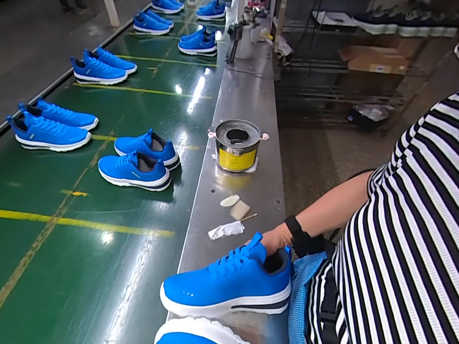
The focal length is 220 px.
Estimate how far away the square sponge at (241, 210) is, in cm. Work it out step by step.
Edges: (245, 203), (233, 218)
Real size across the view ≈ 5.5 cm
Apparent size = √((245 − 233)² + (218 − 203)²) = 19 px
Distance from the camera = focal length × real size / apparent size = 220 × 5.5 / 19 = 63.7 cm
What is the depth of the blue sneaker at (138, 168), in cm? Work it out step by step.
Edges: (97, 164), (170, 175)
Real size across the view ≈ 22.8 cm
Apparent size = √((170 − 97)² + (175 − 164)²) = 74 px
Distance from the camera = focal length × real size / apparent size = 220 × 22.8 / 74 = 67.8 cm
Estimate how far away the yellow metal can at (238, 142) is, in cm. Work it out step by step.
Edges: (237, 119), (237, 172)
Real size across the view ≈ 17.6 cm
Apparent size = 172 − 119 = 53 px
Distance from the camera = focal length × real size / apparent size = 220 × 17.6 / 53 = 73.1 cm
